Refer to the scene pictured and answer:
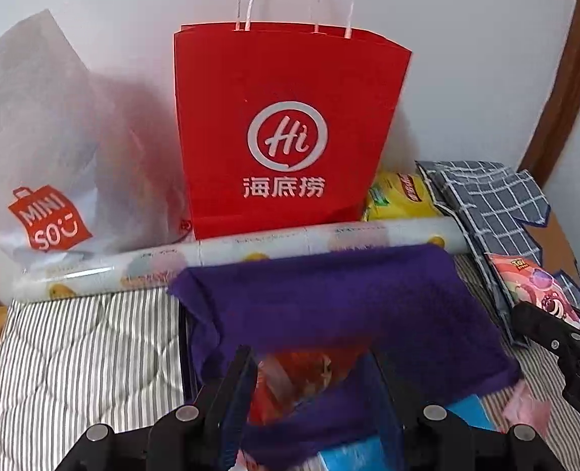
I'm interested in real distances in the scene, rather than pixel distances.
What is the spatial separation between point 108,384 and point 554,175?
0.867m

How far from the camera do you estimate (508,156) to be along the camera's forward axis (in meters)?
0.544

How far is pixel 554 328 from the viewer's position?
0.372 ft

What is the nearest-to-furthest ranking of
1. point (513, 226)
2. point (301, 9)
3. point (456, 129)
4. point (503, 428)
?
1. point (503, 428)
2. point (301, 9)
3. point (513, 226)
4. point (456, 129)

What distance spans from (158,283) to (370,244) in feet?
0.848

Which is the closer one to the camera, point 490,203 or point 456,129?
point 490,203

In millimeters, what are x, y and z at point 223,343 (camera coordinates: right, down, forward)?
(-69, 108, 297)

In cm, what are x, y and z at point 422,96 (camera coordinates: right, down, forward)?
(20.6, -23.1, 43.2)

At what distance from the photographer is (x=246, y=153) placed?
328mm

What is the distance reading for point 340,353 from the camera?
0.299m

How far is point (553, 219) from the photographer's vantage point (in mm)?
427

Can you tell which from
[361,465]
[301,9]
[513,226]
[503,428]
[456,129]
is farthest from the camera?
[456,129]

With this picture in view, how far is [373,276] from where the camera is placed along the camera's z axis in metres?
0.377

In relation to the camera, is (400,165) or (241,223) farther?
(400,165)

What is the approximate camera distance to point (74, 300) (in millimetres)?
320

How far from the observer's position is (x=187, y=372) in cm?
24.5

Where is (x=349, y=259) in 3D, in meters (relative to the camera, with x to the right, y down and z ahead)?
(0.072, 0.029, 0.370)

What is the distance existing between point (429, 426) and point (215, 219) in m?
0.350

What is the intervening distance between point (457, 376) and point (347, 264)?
0.187 m

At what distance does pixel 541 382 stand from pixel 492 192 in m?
0.330

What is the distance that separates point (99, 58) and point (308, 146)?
0.974 feet

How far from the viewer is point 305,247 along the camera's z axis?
1.172ft

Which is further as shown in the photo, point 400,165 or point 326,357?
point 400,165
